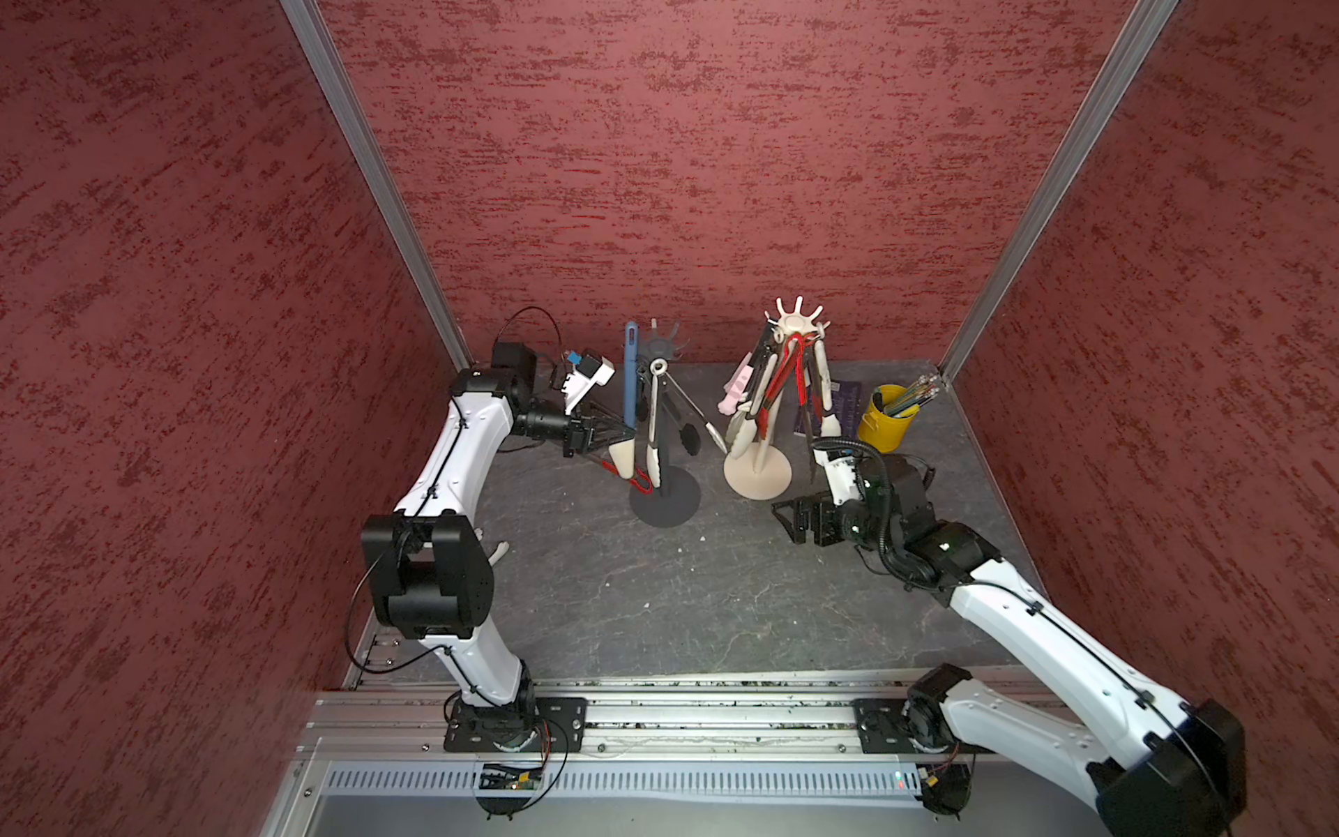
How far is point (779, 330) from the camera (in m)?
0.720
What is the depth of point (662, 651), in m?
0.826
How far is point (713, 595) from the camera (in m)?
0.886
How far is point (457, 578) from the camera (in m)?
0.465
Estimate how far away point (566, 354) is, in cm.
69.1
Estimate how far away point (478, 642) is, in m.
0.534
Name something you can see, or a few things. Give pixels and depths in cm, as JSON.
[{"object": "red looped long steel tongs", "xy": [804, 342], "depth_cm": 71.8}, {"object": "pink handled tweezers tongs", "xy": [735, 390], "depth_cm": 80.0}, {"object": "scalloped steel serving tongs", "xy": [743, 425], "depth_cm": 82.2}, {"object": "small red silicone tongs", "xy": [798, 340], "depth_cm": 70.4}, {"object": "cream utensil rack stand", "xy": [757, 472], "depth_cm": 103.8}, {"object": "purple book", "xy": [847, 399], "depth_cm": 116.0}]
